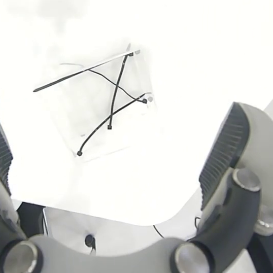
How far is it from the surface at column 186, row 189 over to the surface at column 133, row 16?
24.3 cm
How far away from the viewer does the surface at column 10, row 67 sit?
19.2 cm
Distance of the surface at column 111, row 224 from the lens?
148.1 cm
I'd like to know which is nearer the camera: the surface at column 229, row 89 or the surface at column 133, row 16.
The surface at column 133, row 16
